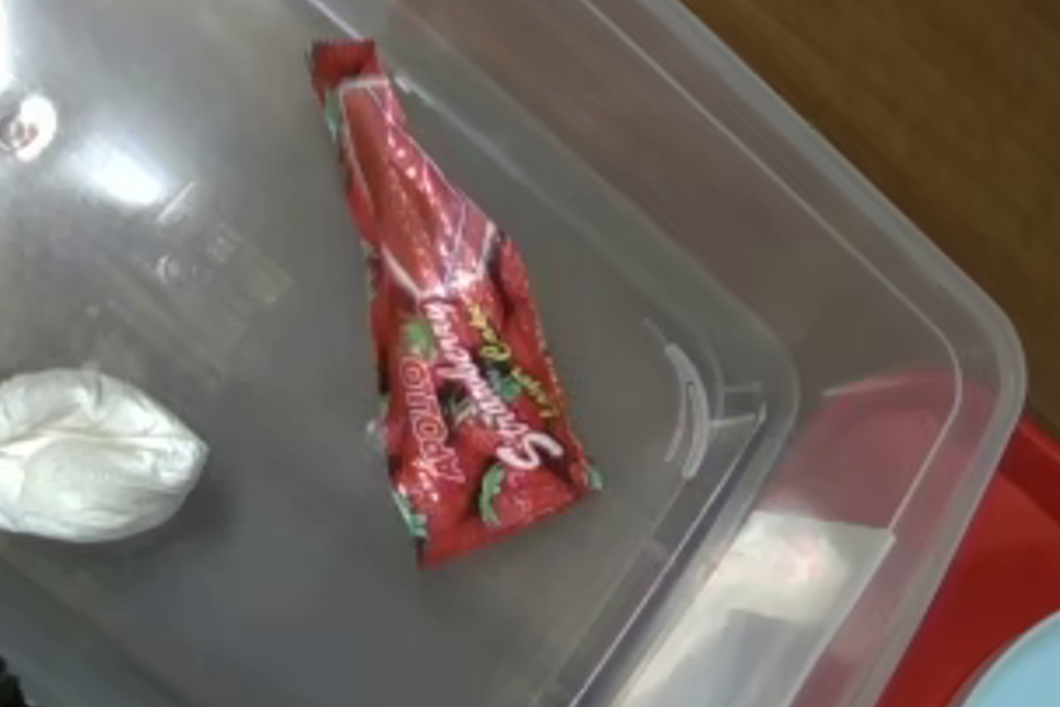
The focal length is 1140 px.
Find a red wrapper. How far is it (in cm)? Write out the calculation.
Location: (481, 439)
Edge pixels: (343, 44), (512, 533)
Size in pixels = √((512 - 343)² + (533 - 44)²) = 517 px
Actual size ≈ 13.4 cm
Distance = focal length · actual size / size in pixels = 1140 · 13.4 / 517 = 29.5 cm
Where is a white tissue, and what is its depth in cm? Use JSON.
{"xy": [75, 456], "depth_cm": 24.7}
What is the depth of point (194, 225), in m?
0.294
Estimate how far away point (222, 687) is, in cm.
27.7
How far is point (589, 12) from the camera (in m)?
0.247
